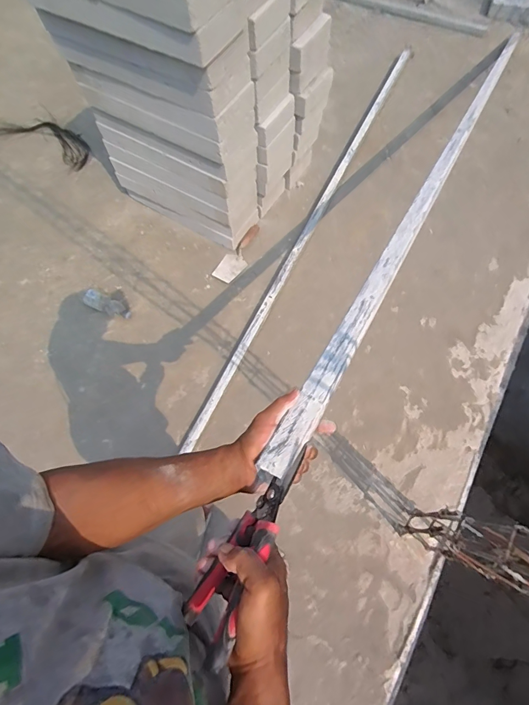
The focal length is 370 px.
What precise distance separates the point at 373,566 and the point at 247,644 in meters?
1.02

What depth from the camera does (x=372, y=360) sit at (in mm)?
1413

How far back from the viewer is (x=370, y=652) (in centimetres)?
109.3

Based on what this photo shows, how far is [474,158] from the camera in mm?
1737

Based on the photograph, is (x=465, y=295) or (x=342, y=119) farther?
(x=342, y=119)

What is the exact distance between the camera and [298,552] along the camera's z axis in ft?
3.88

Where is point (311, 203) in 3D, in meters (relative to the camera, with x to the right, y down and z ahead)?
(0.223, -0.700, 1.727)

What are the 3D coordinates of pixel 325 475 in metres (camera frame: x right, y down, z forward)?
(0.210, 0.426, 1.272)

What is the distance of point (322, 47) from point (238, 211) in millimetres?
618

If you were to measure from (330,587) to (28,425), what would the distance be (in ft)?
3.97

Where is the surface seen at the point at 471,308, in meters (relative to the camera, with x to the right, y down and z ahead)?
(0.839, -0.177, 1.488)

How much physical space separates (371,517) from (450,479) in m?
0.30

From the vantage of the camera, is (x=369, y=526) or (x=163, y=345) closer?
(x=369, y=526)

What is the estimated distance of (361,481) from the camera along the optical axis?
1.25 meters

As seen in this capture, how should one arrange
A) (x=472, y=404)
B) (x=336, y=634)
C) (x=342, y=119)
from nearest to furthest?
1. (x=336, y=634)
2. (x=472, y=404)
3. (x=342, y=119)

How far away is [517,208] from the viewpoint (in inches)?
64.79

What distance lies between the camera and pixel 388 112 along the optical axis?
1.92 metres

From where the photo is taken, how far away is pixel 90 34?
3.374 feet

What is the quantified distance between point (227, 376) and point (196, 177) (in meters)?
0.75

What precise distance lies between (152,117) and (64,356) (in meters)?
0.94

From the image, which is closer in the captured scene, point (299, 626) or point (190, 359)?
point (299, 626)

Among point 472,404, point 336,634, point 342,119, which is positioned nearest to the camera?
point 336,634

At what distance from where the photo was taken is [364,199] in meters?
1.71
